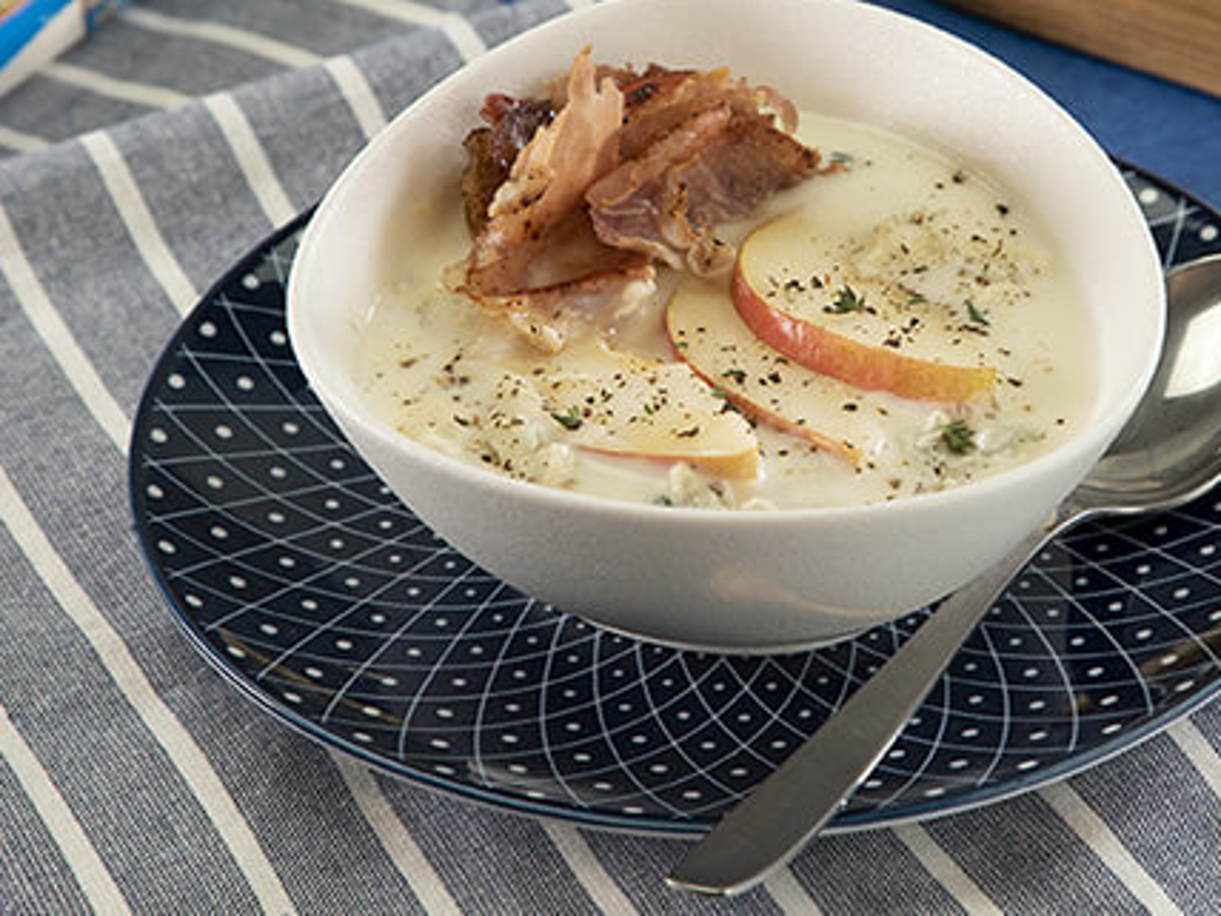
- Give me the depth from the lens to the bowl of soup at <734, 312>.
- 55.9 cm
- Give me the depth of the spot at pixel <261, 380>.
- 58.7 cm
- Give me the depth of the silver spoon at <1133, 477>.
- 56.1 cm
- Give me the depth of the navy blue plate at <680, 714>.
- 52.0 cm
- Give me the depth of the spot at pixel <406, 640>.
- 53.6 cm
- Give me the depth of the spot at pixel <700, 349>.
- 54.8 cm
